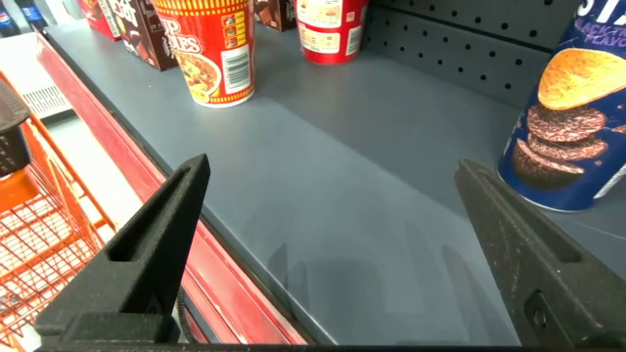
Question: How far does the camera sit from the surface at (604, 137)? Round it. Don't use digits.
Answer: eighteen centimetres

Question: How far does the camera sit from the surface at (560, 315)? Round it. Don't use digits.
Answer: seven centimetres

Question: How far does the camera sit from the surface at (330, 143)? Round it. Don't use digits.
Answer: twenty-five centimetres

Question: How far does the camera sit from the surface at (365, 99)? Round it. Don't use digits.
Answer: thirty centimetres

